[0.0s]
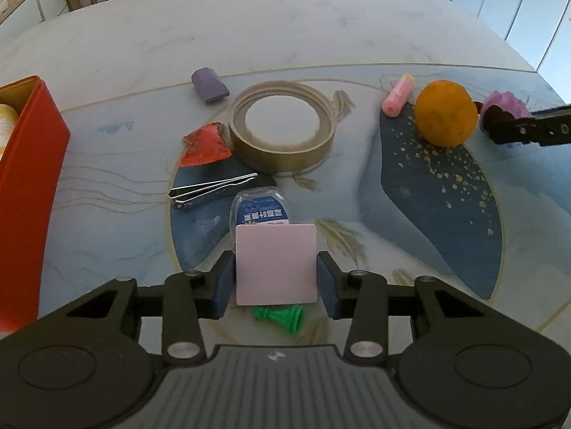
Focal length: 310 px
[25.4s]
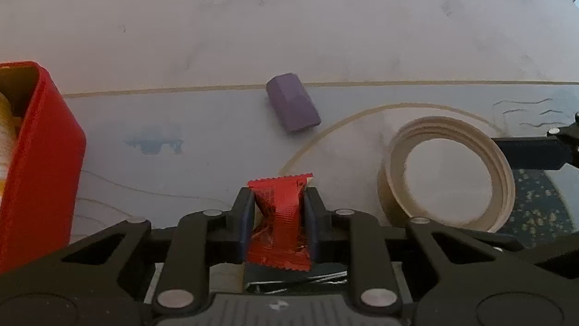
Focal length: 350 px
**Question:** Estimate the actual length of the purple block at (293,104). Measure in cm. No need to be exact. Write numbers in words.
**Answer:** four centimetres

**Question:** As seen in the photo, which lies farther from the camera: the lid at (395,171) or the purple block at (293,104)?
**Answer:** the purple block

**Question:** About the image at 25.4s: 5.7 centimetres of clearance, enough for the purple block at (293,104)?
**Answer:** yes

